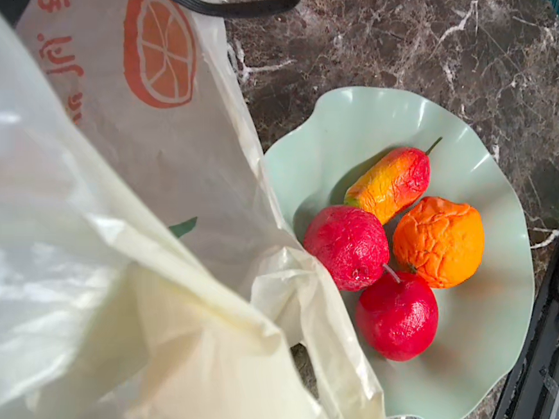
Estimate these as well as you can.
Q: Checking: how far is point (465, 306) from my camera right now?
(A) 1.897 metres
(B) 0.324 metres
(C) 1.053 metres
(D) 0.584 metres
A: (B) 0.324 metres
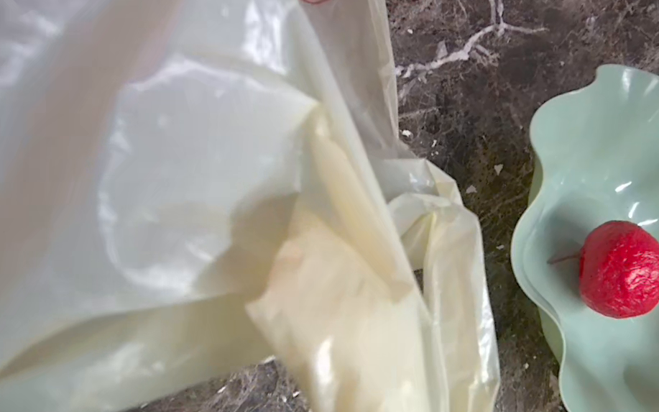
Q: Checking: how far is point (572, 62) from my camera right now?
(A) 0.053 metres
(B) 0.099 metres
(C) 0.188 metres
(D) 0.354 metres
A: (D) 0.354 metres
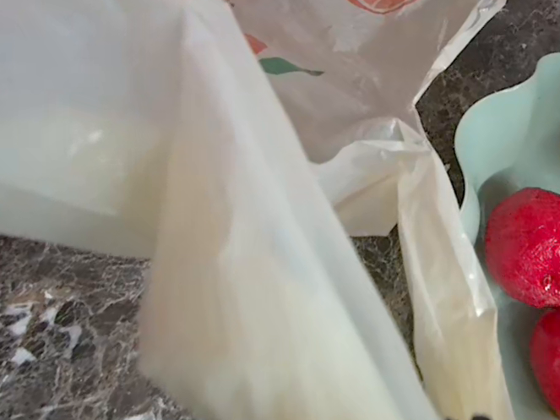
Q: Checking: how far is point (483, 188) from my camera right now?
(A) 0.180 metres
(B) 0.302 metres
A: (B) 0.302 metres
